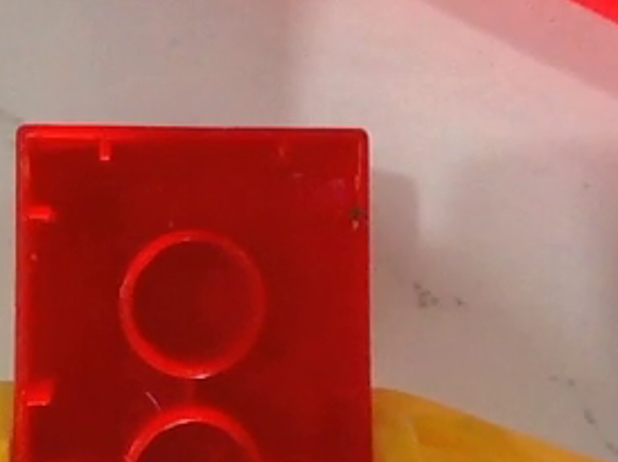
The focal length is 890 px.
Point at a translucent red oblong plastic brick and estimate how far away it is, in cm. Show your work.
Position in the image: (190, 343)
Edge pixels: (16, 414), (368, 414)
Size in the image = 368 − 16 = 352 px
Actual size ≈ 3.2 cm
Distance = focal length × actual size / size in the image = 890 × 3.2 / 352 = 8.1 cm
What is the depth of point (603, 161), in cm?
11.1
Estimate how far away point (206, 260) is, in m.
0.080
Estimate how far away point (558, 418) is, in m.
0.108
